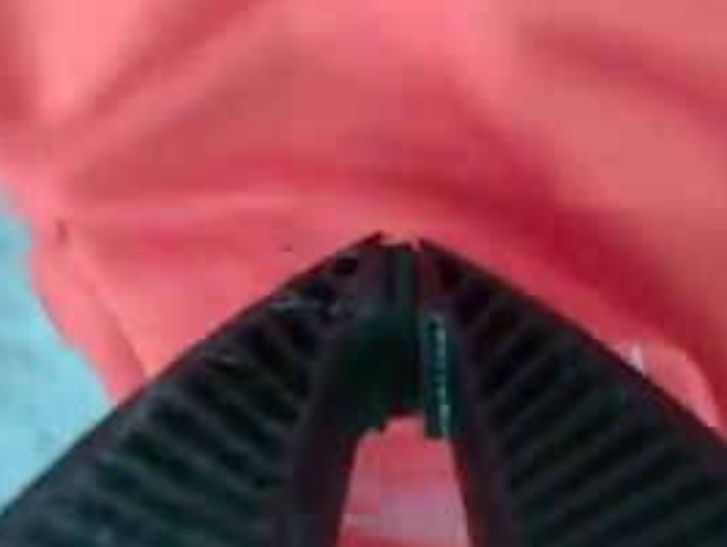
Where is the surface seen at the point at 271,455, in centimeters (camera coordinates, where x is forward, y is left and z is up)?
(10.4, 0.7, -1.4)

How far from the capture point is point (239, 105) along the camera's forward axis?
0.153 metres

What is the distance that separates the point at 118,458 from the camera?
0.103 metres

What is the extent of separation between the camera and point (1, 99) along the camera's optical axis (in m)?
0.157

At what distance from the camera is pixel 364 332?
12.1 centimetres

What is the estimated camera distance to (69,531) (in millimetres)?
97

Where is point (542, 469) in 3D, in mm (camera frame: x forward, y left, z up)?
(101, -14, -15)

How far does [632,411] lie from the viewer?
10.5 cm

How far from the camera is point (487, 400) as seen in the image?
4.28 inches

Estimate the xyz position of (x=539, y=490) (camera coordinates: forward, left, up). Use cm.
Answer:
(9.8, -1.4, -1.7)

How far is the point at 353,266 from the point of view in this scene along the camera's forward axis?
13.0 cm

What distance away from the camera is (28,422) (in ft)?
0.693
